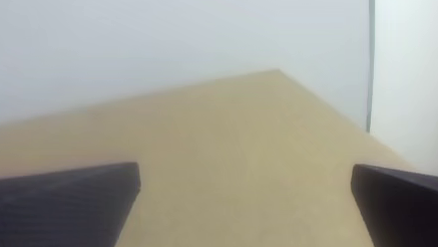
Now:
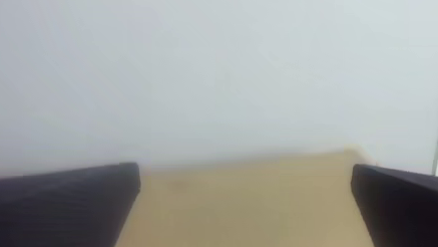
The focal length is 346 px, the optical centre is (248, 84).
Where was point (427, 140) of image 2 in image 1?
[359, 76]
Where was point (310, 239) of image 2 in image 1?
[228, 152]
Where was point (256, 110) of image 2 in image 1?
[175, 46]
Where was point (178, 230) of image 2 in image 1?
[91, 157]
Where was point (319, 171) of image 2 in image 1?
[239, 94]
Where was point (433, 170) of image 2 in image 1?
[368, 105]
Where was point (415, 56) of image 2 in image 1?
out of view
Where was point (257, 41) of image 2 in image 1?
out of view
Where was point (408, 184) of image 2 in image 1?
on the gripper
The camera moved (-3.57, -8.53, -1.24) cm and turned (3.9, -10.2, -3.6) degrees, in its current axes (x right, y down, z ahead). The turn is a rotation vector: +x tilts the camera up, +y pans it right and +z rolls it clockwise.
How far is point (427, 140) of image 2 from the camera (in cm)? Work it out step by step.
Match in image 1: (359, 76)
Lens distortion: too large to triangulate
Depth ≈ 77.1 cm
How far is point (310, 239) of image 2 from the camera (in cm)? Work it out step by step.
Match in image 1: (228, 152)
Lens distortion: too large to triangulate
Depth ≈ 38.2 cm
